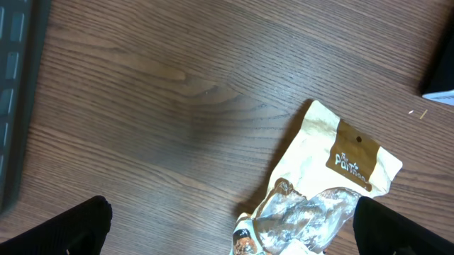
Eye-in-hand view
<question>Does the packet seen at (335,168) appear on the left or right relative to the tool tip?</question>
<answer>Right.</answer>
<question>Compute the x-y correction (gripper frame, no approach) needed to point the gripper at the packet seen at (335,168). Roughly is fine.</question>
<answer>Right 5 in and down 3 in.</answer>
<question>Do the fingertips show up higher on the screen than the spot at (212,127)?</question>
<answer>No.</answer>
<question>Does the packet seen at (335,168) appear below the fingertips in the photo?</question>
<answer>No.</answer>
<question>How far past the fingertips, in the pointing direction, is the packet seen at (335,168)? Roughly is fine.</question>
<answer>6 in.</answer>
